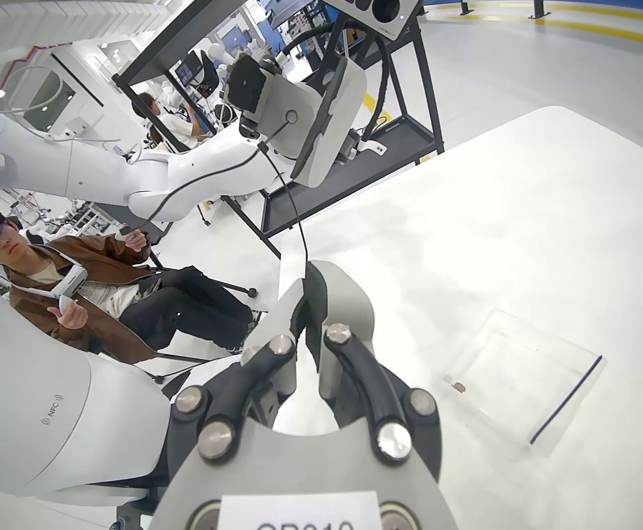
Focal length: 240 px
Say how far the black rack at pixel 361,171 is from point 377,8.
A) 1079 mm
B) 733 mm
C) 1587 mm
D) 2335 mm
B
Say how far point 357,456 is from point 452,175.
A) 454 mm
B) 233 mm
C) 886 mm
A
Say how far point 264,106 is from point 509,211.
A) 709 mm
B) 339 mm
B
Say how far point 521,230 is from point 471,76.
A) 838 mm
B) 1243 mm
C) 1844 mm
C
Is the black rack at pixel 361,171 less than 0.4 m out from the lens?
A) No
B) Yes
A
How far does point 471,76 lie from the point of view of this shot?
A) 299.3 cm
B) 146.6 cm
B
